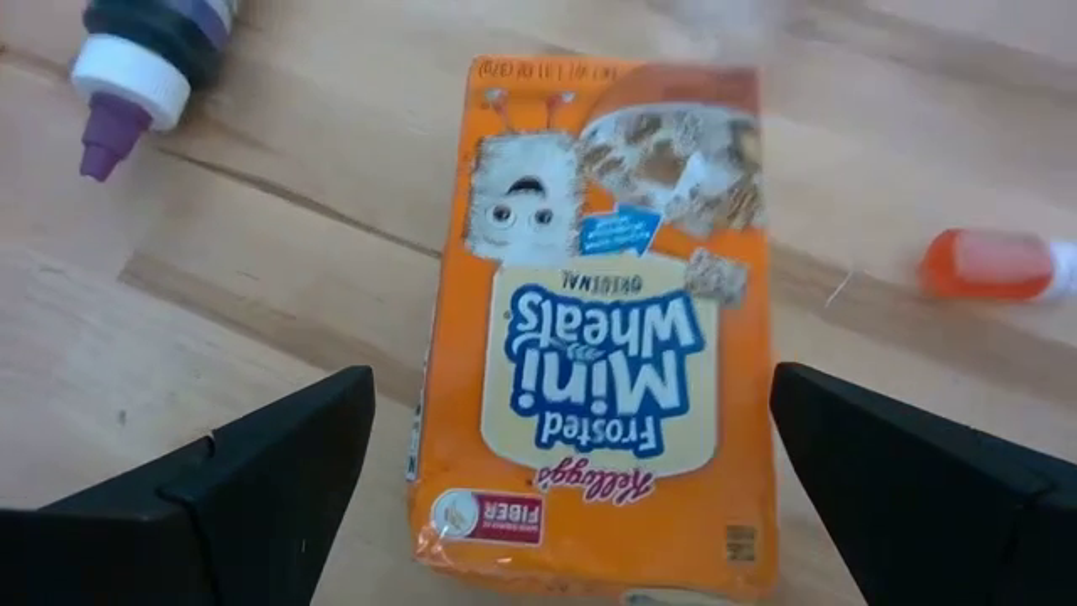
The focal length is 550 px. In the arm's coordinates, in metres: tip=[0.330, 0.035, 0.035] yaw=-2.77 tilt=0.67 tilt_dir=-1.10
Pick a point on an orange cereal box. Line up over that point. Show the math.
Orange cereal box: pixel (608, 320)
Spot straight below the gripper: (589, 399)
Error right in the picture ≈ 0.004 m
Error up in the picture ≈ 0.017 m
Picture right, in the arm's axes = (cos(yaw), sin(yaw)) = (cos(-2.77), sin(-2.77)) = (-0.932, -0.363)
Picture up, in the arm's axes = (-sin(yaw), cos(yaw)) = (0.363, -0.932)
Move = error right * picture right + error up * picture up = 0.004 * (-0.932, -0.363) + 0.017 * (0.363, -0.932) = (0.002, -0.017) m
Target = tip + move = (0.330, 0.035) + (0.002, -0.017) = (0.332, 0.018) m
Distance to move = sqrt(0.002^2 + (-0.017)^2) = 0.017 m
Already lined up (within 0.02 m)? 0.017 < 0.02, so yes
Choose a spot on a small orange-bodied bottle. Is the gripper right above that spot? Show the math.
Small orange-bodied bottle: pixel (993, 266)
Spot straight below the gripper: (589, 399)
Error right in the picture ≈ 0.112 m
Error up in the picture ≈ 0.039 m
Picture right, in the arm's axes = (cos(yaw), sin(yaw)) = (cos(-2.77), sin(-2.77)) = (-0.932, -0.363)
Picture up, in the arm's axes = (-sin(yaw), cos(yaw)) = (0.363, -0.932)
Move = error right * picture right + error up * picture up = 0.112 * (-0.932, -0.363) + 0.039 * (0.363, -0.932) = (-0.090, -0.077) m
Target = tip + move = (0.330, 0.035) + (-0.090, -0.077) = (0.240, -0.042) m
Distance to move = sqrt((-0.090)^2 + (-0.077)^2) = 0.118 m
Lined up (within 0.02 m)? 0.118 >= 0.02, so no
